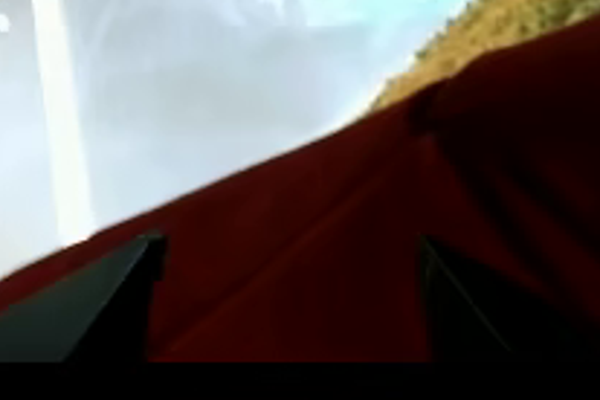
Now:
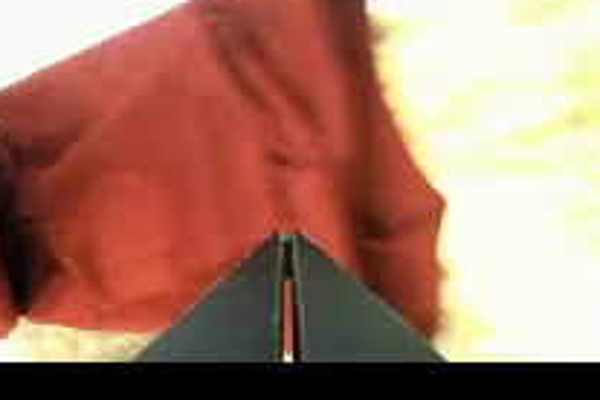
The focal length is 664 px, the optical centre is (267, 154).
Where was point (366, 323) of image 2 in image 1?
on the gripper
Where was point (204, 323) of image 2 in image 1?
on the gripper
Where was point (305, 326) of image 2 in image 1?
on the gripper
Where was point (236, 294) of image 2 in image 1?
on the gripper
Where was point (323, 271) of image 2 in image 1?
on the gripper
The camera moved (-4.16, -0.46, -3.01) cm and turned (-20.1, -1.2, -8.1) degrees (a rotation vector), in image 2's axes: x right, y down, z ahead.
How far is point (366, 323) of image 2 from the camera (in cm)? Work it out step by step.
Same point in image 1: it moves with the camera, so can't triangulate
Estimated depth ≈ 11.5 cm
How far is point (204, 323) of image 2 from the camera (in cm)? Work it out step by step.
Same point in image 1: it moves with the camera, so can't triangulate
Estimated depth ≈ 11.4 cm
